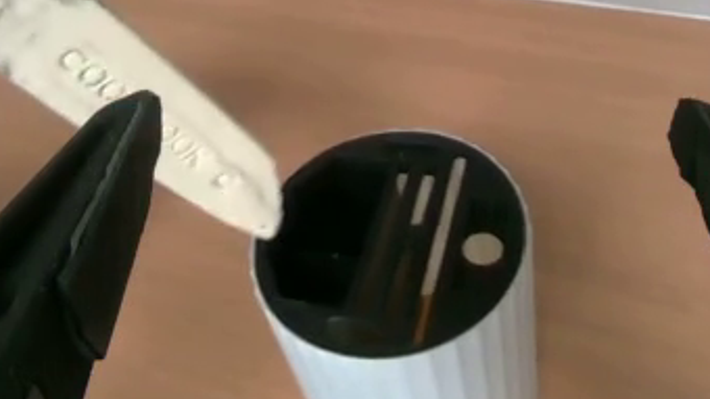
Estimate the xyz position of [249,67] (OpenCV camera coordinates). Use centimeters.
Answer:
(-13.0, -16.3, 83.1)

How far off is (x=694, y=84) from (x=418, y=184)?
0.436 m

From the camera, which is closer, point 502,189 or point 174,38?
point 502,189

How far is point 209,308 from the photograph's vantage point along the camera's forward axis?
61.3cm

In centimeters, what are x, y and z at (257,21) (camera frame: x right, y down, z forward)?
(-12.7, -23.3, 87.5)

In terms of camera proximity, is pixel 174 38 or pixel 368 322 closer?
pixel 368 322

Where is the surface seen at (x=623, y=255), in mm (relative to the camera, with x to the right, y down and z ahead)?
(223, 46, 564)

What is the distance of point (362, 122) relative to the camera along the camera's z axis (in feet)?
2.424

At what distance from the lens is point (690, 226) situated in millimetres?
567

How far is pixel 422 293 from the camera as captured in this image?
1.112 ft

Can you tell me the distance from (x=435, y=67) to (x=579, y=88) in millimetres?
163

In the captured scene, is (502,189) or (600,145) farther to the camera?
(600,145)

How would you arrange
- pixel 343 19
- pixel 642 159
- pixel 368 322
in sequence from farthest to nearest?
pixel 343 19, pixel 642 159, pixel 368 322

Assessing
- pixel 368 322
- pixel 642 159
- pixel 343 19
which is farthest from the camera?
pixel 343 19

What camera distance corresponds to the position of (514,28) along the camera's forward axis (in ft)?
2.502

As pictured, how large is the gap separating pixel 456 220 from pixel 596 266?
257 mm

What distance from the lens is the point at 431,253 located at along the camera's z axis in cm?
34.9

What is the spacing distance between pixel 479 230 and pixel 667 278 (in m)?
0.269

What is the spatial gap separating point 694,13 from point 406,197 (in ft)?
1.635

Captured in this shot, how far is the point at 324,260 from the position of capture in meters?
0.372

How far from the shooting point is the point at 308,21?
854 mm

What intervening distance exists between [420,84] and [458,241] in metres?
0.437

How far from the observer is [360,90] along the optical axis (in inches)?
30.69
